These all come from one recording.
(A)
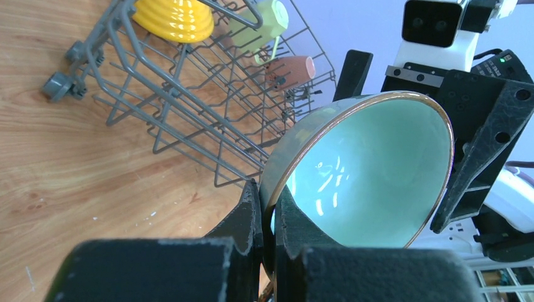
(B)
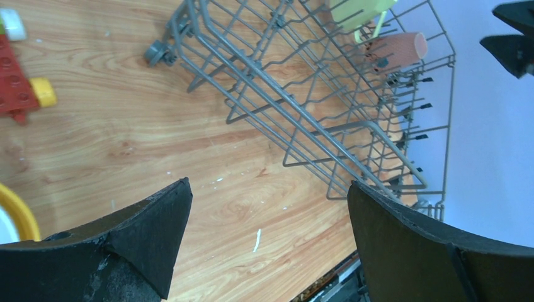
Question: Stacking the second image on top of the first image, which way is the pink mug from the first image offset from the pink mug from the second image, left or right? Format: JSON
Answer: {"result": "left"}

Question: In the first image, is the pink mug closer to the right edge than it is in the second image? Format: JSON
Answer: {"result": "no"}

